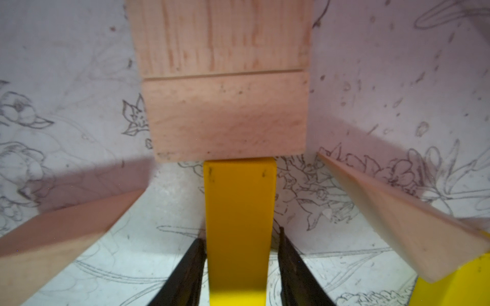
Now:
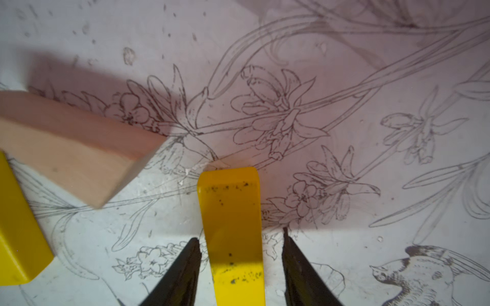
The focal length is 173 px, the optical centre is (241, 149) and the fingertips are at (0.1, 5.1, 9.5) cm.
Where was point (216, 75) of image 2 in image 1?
[488, 150]
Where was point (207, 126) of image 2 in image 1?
[459, 192]
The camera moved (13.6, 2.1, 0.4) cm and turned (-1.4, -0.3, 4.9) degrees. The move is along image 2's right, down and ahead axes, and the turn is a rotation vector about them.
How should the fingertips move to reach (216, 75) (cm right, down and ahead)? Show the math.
In image 1: (488, 150)
Lens distortion: small
Corrected for the turn = (488, 150) rotated by (1.4, 0.3, -4.9) degrees = (490, 124)
Disparity in x = 490 - 216 = 274 px
Pixels from centre = 490 - 241 = 249 px
Depth = (focal length · move right - pixels from centre · move ahead) / disparity = (173 · 13.6 - 249 · 0.4) / 274 = (2352.8 - 99.6) / 274 = 2253.2 / 274 = 8.2 cm
Right of the camera ≈ -1.2 cm
Down from the camera ≈ -3.3 cm
Offset = (right, down, depth) - fingertips = (-1.2, -3.3, 8.2) - (0.1, 5.1, 9.5) = (-1.3, -8.4, -1.3) cm
Between the fingers? no
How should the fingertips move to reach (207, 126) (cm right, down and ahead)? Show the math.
In image 1: (459, 192)
Lens distortion: small
Corrected for the turn = (459, 192) rotated by (1.4, 0.3, -4.9) degrees = (463, 169)
Disparity in x = 463 - 207 = 256 px
Pixels from centre = 463 - 241 = 222 px
Depth = (focal length · move right - pixels from centre · move ahead) / disparity = (173 · 13.6 - 222 · 0.4) / 256 = (2352.8 - 88.8) / 256 = 2264 / 256 = 8.8 cm
Right of the camera = (x - centre x) · depth / focal length = (207 - 241) · 8.8 / 173 = -1.7 cm
Down from the camera = (y - centre y) · depth / focal length = (126 - 149) · 8.8 / 173 = -1.2 cm
Offset = (right, down, depth) - fingertips = (-1.7, -1.2, 8.8) - (0.1, 5.1, 9.5) = (-1.8, -6.3, -0.7) cm
Between the fingers? no
